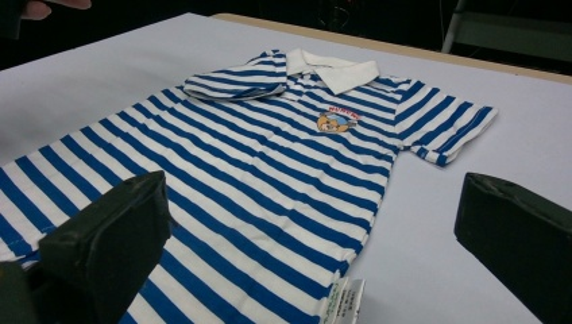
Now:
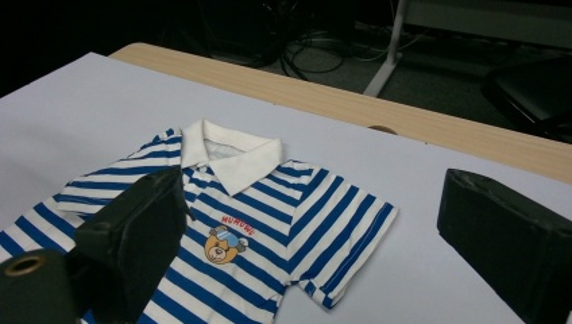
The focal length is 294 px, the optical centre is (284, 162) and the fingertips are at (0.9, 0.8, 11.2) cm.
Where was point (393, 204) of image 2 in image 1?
[492, 106]
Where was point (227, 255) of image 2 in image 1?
[338, 129]
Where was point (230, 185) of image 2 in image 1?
[335, 86]
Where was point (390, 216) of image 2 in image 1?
[491, 113]
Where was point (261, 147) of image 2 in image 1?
[359, 64]
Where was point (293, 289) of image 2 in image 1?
[405, 153]
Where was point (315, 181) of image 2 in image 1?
[412, 89]
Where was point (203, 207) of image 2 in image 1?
[310, 100]
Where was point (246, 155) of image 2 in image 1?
[347, 69]
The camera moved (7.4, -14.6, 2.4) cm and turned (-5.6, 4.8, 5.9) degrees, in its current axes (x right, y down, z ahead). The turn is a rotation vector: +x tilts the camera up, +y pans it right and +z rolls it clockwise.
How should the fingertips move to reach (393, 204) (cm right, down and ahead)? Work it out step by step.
Match in image 1: (492, 106)
Lens distortion: small
With the camera's turn undone = (492, 106) rotated by (5.6, -4.8, -5.9) degrees = (454, 60)
Parallax in y = 60 - 204 = -144 px
Pixels from centre = 60 - 162 = -102 px
Depth = (focal length * move down - pixels from centre * move ahead) / parallax = (294 * (-14.6) - (-102) * 2.4) / (-144) = (-4292.4 - (-244.8)) / (-144) = -4047.6 / (-144) = 28.1 cm
Right of the camera = (x - centre x) * depth / focal length = (393 - 284) * 28.1 / 294 = 10.4 cm
Down from the camera = (y - centre y) * depth / focal length = (204 - 162) * 28.1 / 294 = 4.0 cm
From the fingertips = (right, down, depth) - fingertips = (10.4, 4.0, 28.1) - (0.9, 0.8, 11.2) = (9.5, 3.2, 16.9) cm
Would closing now pinch that exact spot? no
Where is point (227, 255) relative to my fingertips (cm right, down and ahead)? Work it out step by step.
Match in image 1: (338, 129)
Lens distortion: small
With the camera's turn undone = (338, 129) rotated by (5.6, -4.8, -5.9) degrees = (308, 96)
Parallax in y = 96 - 255 = -159 px
Pixels from centre = 96 - 162 = -66 px
Depth = (focal length * move down - pixels from centre * move ahead) / parallax = (294 * (-14.6) - (-66) * 2.4) / (-159) = (-4292.4 - (-158.4)) / (-159) = -4134 / (-159) = 26.0 cm
Right of the camera = (x - centre x) * depth / focal length = (227 - 284) * 26.0 / 294 = -5.0 cm
Down from the camera = (y - centre y) * depth / focal length = (255 - 162) * 26.0 / 294 = 8.2 cm
From the fingertips = (right, down, depth) - fingertips = (-5.0, 8.2, 26.0) - (0.9, 0.8, 11.2) = (-5.9, 7.4, 14.8) cm
Would closing now pinch that exact spot? no
